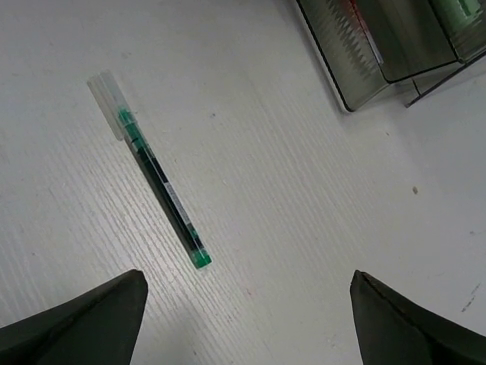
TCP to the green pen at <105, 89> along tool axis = 15.3 cm
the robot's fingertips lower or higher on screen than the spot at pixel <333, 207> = Lower
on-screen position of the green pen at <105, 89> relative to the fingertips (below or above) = Above
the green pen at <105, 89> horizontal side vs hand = Left
